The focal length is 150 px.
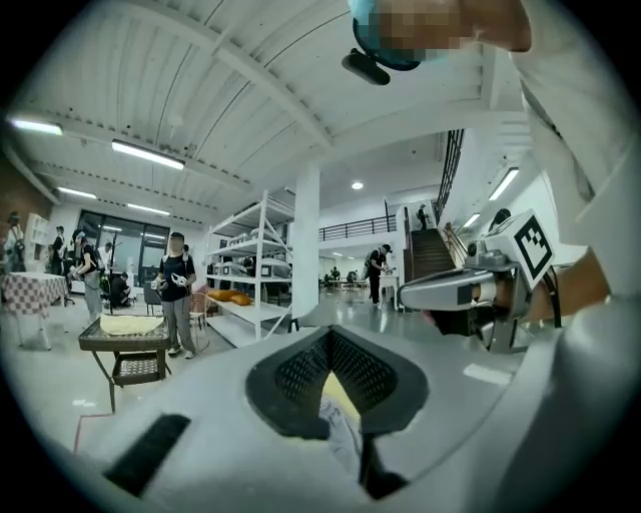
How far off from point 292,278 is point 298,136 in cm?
193.6

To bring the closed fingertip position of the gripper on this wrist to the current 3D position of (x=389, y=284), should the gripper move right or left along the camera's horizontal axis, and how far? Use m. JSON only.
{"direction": "right", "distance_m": 1.377}

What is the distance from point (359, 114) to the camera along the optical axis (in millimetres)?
1393

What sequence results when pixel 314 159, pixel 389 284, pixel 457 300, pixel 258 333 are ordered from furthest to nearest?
pixel 389 284, pixel 314 159, pixel 258 333, pixel 457 300

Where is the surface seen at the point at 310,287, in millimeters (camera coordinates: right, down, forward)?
(-178, 429, 1704)

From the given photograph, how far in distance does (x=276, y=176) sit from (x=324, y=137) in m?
1.21

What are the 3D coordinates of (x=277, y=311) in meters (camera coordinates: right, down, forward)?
(-0.623, 0.786, 1.800)

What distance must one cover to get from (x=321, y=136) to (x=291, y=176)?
2.989 ft

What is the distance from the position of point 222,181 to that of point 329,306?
2.77 metres

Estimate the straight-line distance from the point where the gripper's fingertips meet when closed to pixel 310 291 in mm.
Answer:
1651

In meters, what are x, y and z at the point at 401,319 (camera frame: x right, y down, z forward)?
(1.427, 1.321, 2.545)

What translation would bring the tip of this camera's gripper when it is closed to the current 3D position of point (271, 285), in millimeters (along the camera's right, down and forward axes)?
(-932, 540, 2315)

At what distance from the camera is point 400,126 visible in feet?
4.29

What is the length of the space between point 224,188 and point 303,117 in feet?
8.11

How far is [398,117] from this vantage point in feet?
4.16

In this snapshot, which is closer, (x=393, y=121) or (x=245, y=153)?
(x=393, y=121)

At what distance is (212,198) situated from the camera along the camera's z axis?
3093 millimetres

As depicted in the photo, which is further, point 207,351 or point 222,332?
point 222,332

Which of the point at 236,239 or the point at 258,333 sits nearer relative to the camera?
the point at 258,333

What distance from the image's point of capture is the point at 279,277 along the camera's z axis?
5.713 ft

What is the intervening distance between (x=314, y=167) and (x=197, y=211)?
3924 mm

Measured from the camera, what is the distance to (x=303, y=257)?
5.702 ft

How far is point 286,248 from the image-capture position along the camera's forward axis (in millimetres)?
1793

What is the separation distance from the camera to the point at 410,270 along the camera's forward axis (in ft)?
9.31

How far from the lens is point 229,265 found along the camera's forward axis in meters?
2.21

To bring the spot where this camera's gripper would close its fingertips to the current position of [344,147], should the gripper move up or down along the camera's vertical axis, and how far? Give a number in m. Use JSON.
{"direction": "up", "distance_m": 1.400}

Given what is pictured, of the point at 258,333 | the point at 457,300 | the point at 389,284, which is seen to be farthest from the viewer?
the point at 389,284
